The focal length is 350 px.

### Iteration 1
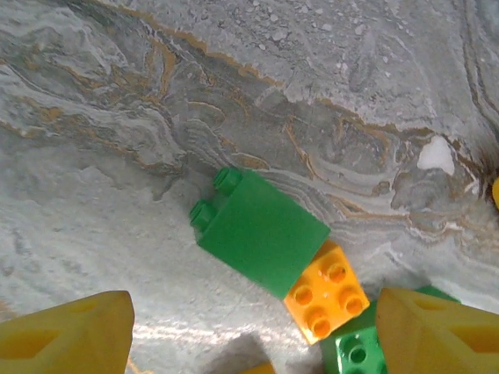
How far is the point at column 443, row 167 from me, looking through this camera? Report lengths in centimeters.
17.0 cm.
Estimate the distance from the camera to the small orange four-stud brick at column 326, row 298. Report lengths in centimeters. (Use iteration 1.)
14.2 cm.

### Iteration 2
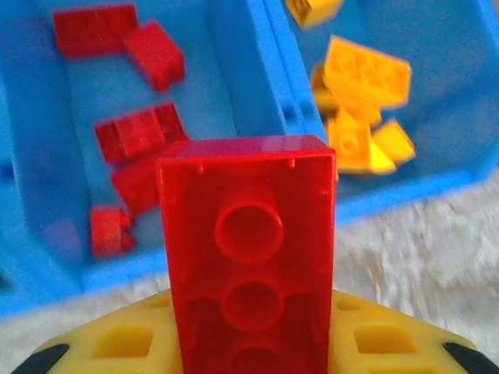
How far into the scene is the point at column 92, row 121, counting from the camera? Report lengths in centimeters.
27.6 cm.
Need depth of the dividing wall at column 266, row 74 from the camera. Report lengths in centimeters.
18.7 cm.
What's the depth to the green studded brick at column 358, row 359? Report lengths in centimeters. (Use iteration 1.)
14.7 cm.
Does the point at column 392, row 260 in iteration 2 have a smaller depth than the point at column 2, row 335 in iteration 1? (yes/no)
No.
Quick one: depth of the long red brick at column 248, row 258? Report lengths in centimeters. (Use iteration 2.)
5.9 cm.
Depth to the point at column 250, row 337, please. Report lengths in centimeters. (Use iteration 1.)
15.8 cm.
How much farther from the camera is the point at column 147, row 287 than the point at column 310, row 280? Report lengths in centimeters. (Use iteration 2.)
20.1 cm.
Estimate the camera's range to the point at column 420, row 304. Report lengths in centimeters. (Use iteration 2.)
29.3 cm.
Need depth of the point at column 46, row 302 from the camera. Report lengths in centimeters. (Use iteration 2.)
20.0 cm.
